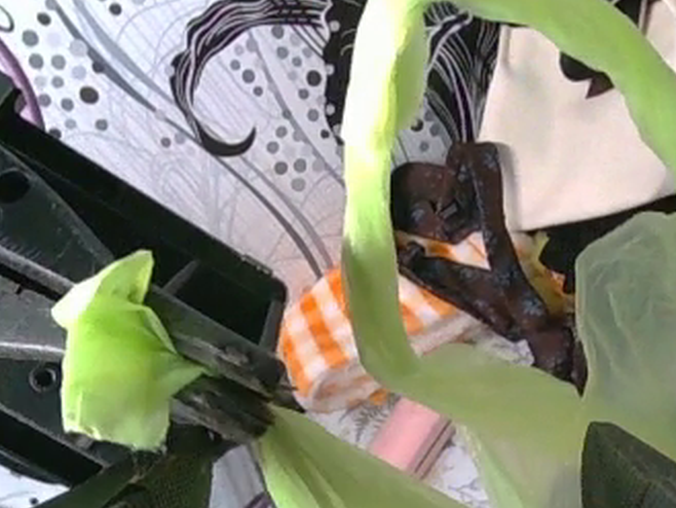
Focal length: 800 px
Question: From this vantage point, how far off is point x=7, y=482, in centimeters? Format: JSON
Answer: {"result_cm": 50.3}

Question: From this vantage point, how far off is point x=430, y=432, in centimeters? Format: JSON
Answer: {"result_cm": 77.8}

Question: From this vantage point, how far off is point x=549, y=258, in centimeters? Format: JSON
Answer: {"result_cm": 77.1}

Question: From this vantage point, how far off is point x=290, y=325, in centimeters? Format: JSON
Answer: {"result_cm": 86.0}

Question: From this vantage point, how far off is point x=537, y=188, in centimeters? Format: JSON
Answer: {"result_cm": 78.3}

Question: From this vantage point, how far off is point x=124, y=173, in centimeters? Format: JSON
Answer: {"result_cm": 78.3}

